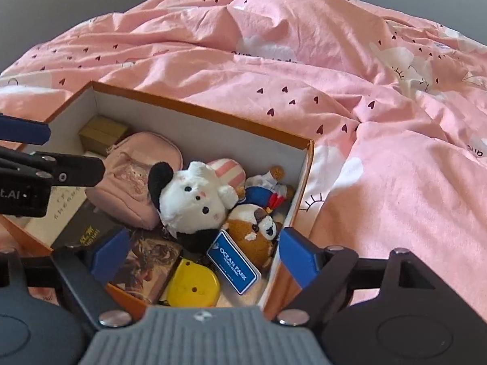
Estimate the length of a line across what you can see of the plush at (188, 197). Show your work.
Physical size: about 7.7 cm
Edge pixels: (163, 225), (213, 171)
Size in the image = sqrt((213 - 163)^2 + (225 - 171)^2) = 74 px
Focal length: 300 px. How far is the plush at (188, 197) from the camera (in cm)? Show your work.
Depth = focal length * physical size / size in the image = 300 * 7.7 / 74 = 31.2 cm
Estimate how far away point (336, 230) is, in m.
0.278
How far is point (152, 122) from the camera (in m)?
0.385
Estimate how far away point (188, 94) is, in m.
0.485
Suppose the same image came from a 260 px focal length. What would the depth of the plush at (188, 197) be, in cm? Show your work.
Depth = focal length * physical size / size in the image = 260 * 7.7 / 74 = 27.1 cm
